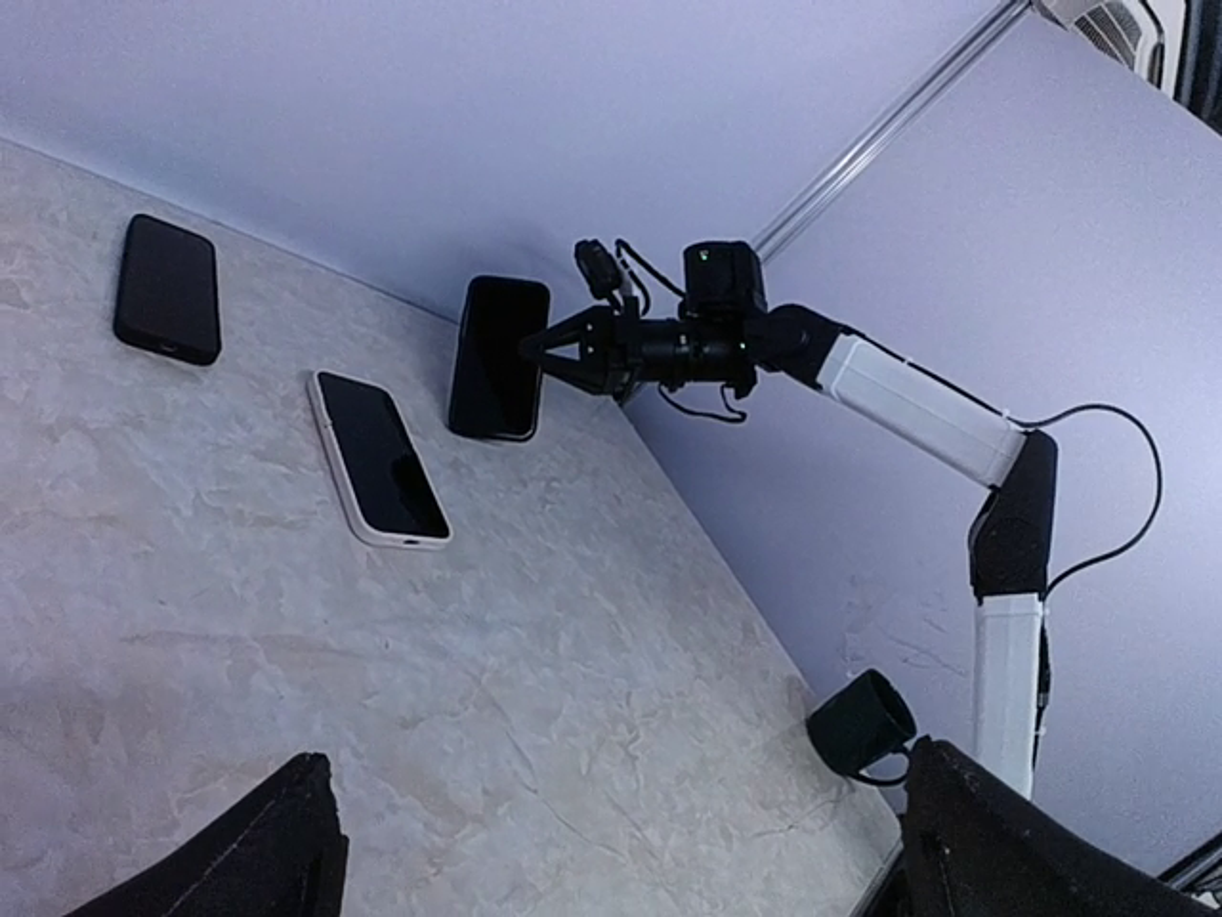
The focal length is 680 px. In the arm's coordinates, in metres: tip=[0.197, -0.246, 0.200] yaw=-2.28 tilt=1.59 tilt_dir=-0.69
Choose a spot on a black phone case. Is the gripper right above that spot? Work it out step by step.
Black phone case: pixel (134, 335)
Going straight down, the gripper lands: below the picture
Gap right in the picture ≈ -0.222 m
Gap up in the picture ≈ 0.267 m
Picture right, in the arm's axes = (cos(yaw), sin(yaw)) = (cos(-2.28), sin(-2.28)) = (-0.651, -0.759)
Picture up, in the arm's axes = (-sin(yaw), cos(yaw)) = (0.759, -0.651)
Move = gap right × picture right + gap up × picture up = -0.222 × (-0.651, -0.759) + 0.267 × (0.759, -0.651) = (0.347, -0.005) m
Goal = tip + move = (0.197, -0.246) + (0.347, -0.005) = (0.544, -0.251) m
Length of the move = √(0.347² + (-0.005)²) = 0.347 m
Lined up (within 0.02 m)? 0.347 ≥ 0.02, so no
